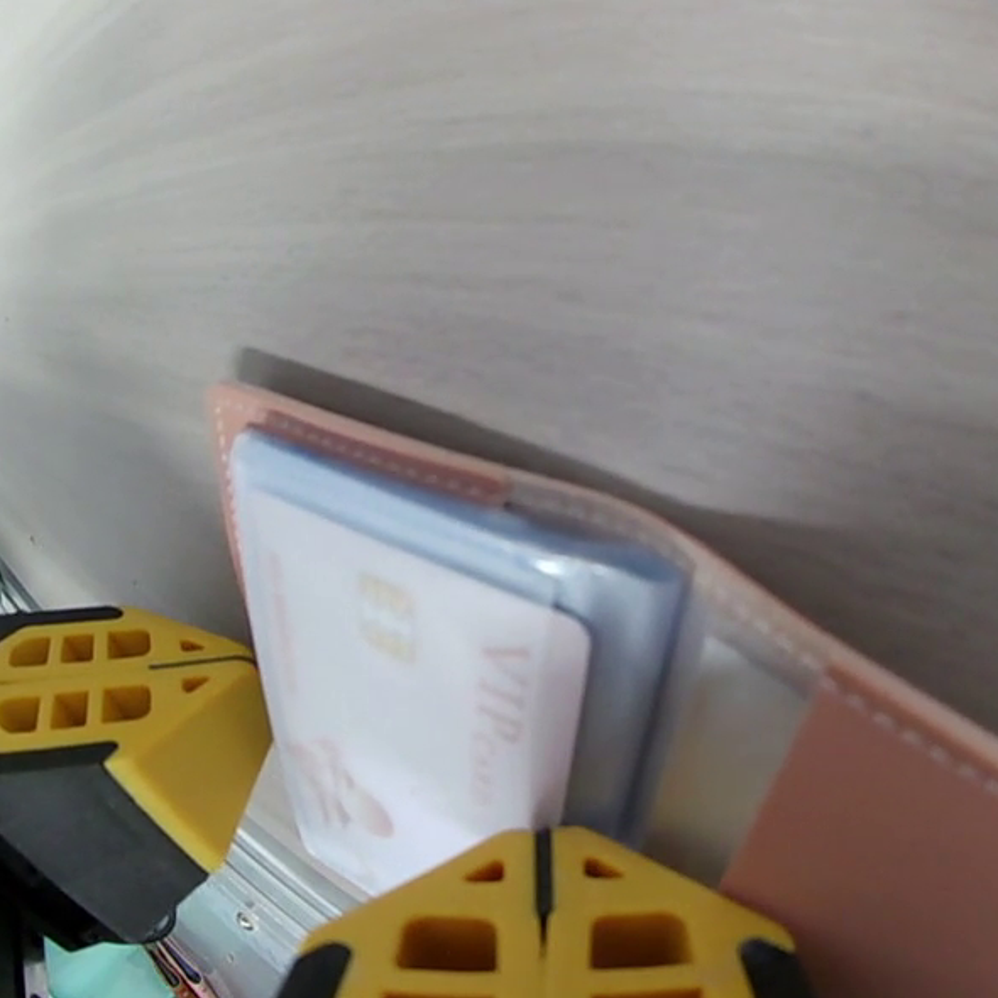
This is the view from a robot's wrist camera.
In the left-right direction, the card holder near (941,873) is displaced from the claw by 3.6 centimeters to the right.
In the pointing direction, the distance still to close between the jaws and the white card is 1.0 centimeters.
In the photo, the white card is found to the left of the gripper.
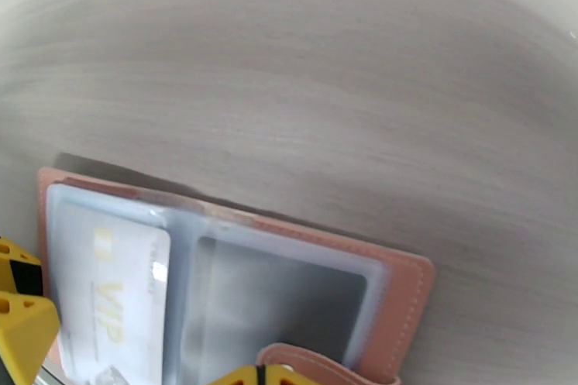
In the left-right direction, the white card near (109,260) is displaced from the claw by 6.2 centimeters to the left.
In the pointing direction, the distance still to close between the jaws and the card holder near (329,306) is 1.7 centimeters.
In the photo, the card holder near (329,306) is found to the right of the gripper.
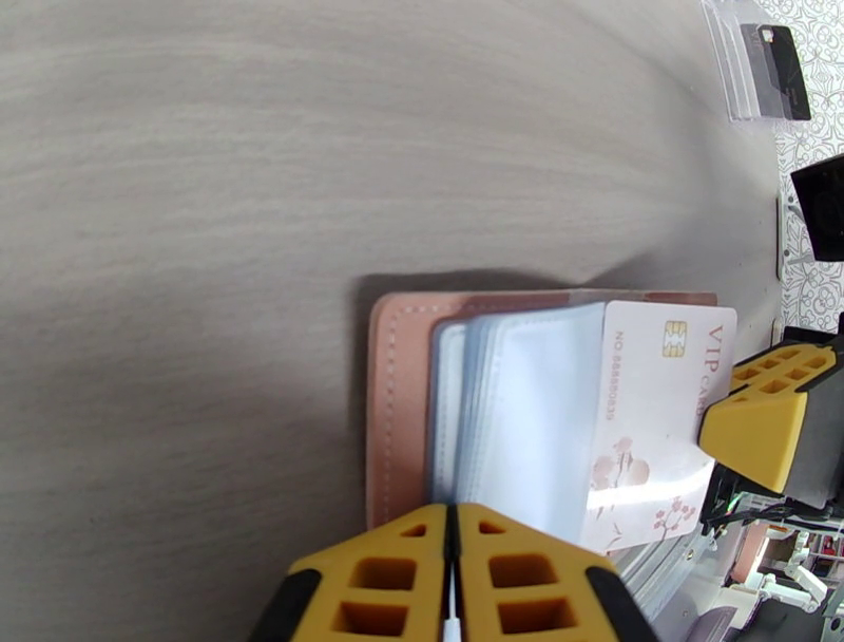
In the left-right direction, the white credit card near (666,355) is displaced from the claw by 6.6 centimeters to the right.
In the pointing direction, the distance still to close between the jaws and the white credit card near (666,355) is 4.1 centimeters.
